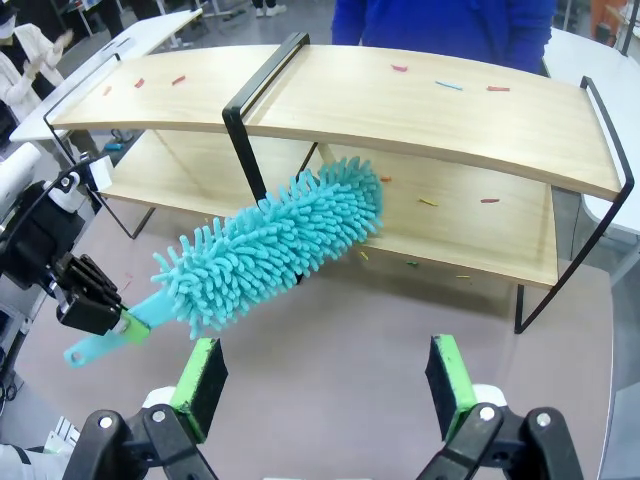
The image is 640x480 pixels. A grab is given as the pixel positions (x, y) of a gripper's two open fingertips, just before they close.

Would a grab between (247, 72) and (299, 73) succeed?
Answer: Yes

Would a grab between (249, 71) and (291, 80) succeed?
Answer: Yes

